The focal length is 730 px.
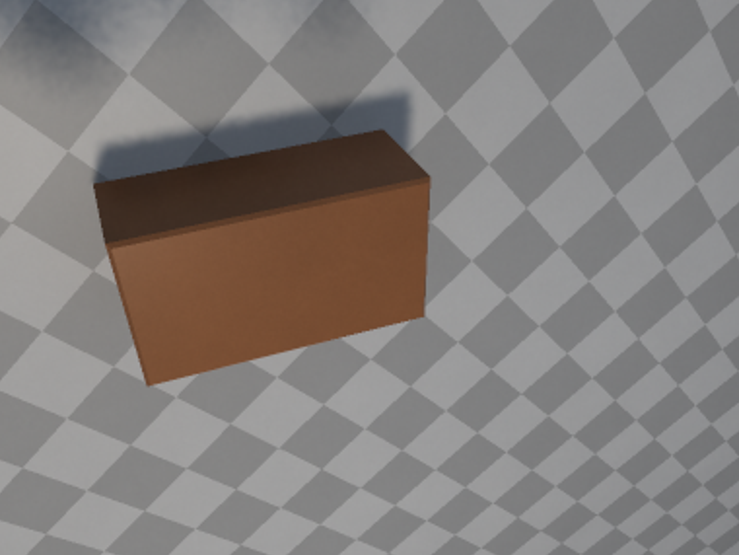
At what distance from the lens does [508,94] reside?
24.3cm

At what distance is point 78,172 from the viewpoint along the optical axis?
0.20m

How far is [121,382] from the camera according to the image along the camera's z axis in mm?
244

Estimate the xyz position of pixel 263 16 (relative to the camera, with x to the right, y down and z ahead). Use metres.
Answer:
(-0.029, -0.068, 0.202)

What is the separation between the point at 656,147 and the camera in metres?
0.28

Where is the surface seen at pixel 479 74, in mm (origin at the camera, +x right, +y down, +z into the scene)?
(33, -61, 235)

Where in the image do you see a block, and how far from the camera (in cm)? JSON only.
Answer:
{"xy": [267, 252], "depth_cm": 19.6}

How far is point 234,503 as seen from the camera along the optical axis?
29.6 centimetres

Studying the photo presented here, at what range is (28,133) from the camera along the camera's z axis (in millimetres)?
193

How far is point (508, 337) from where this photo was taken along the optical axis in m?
0.30

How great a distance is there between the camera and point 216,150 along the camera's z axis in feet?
0.71
